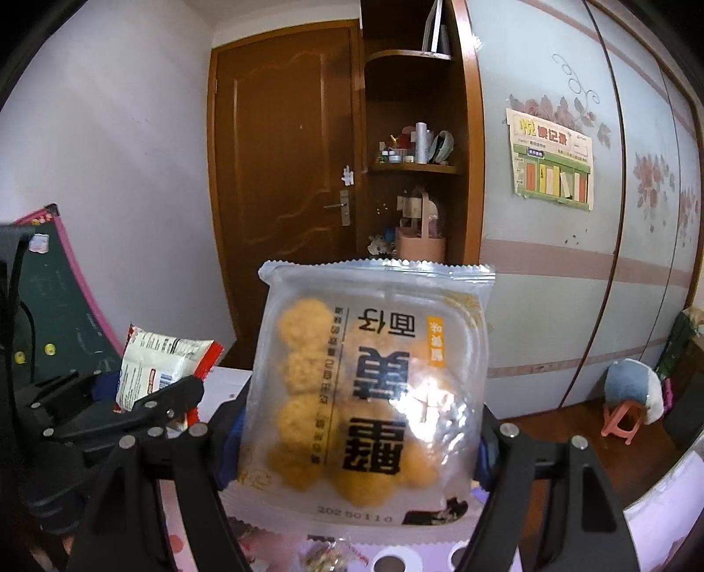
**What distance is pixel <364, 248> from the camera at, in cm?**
144.1 cm.

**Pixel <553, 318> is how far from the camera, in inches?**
34.6 in.

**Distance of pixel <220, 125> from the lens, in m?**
1.175 m.

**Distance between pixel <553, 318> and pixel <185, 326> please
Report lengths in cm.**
172.3 cm.

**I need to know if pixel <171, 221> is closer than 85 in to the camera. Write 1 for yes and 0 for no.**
1

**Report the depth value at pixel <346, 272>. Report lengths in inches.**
3.8 in.

